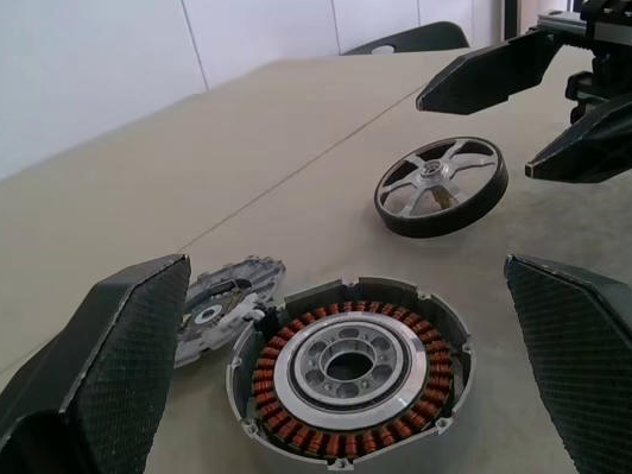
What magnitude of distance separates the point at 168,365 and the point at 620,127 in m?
0.17

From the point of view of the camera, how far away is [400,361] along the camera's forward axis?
0.17 metres

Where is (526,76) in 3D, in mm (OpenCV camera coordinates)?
(108, -83, 239)

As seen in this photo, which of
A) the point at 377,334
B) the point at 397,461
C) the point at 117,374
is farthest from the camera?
the point at 377,334

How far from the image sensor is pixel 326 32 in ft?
3.09

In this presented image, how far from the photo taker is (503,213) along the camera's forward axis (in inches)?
10.80

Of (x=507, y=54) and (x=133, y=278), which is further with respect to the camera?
(x=507, y=54)

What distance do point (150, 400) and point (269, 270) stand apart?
0.540 feet

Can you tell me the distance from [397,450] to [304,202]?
8.81 inches

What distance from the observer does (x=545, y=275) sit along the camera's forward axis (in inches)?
3.49

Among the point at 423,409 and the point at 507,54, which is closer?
the point at 423,409

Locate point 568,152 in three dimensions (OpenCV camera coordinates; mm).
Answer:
(94, -31, 174)

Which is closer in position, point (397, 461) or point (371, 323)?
point (397, 461)

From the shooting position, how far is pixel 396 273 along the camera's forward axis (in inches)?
9.77

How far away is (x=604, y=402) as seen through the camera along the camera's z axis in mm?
70

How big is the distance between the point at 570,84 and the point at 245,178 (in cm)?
25.8

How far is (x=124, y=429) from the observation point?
6.7 cm

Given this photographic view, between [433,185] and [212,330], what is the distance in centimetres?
14.9

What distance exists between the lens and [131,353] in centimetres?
7.1

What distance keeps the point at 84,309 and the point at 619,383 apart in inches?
3.14

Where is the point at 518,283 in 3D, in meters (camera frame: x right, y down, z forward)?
(0.043, 0.010, 0.100)

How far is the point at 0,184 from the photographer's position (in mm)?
547

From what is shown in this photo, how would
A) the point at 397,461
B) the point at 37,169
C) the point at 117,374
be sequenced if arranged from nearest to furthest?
the point at 117,374 → the point at 397,461 → the point at 37,169
